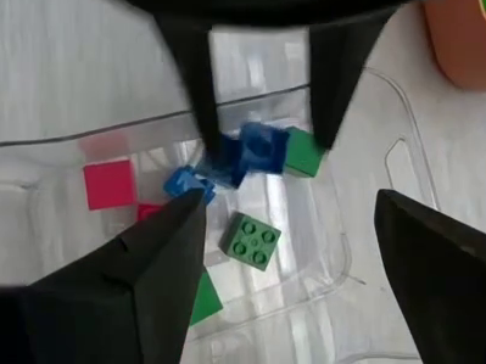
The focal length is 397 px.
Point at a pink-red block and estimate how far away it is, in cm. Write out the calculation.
Pixel: (109, 184)
Opposite edges: (85, 187), (136, 181)
Apparent size = √((136 − 85)² + (187 − 181)²) = 51 px
Real size ≈ 3.2 cm
Distance = focal length × real size ÷ apparent size = 397 × 3.2 ÷ 51 = 24.9 cm
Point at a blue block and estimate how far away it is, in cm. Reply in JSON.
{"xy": [253, 152], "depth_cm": 29.2}
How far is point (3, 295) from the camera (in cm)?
3.6
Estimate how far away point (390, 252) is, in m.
0.097
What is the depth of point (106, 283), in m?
0.060
